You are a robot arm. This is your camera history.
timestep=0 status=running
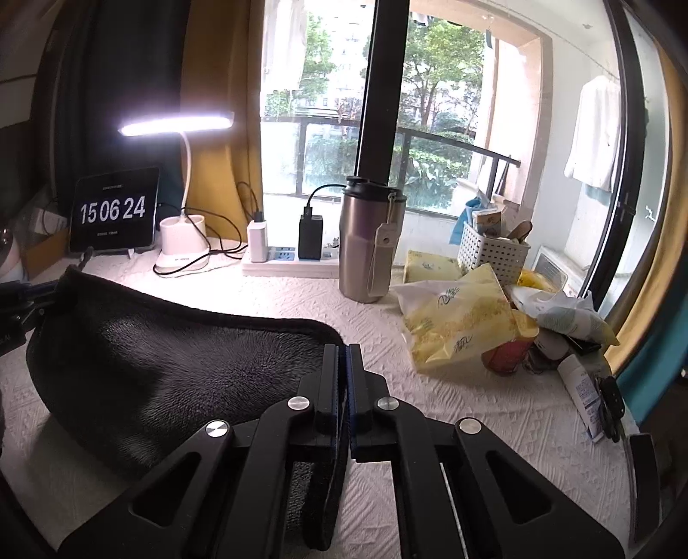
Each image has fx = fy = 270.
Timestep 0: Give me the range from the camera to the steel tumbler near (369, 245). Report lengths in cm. 33.7
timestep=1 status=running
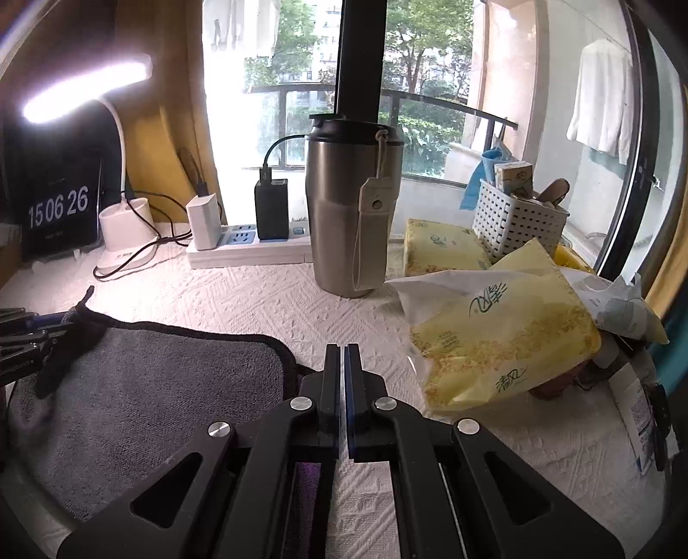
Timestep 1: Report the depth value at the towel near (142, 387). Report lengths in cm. 14.9
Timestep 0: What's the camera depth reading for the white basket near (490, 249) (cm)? 35.7
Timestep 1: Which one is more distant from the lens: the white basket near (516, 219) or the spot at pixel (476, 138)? spot at pixel (476, 138)
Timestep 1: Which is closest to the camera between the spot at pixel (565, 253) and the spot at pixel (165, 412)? spot at pixel (165, 412)
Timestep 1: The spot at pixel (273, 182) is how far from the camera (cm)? 28.4
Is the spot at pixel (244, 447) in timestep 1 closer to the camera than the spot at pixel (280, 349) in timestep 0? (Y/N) Y.
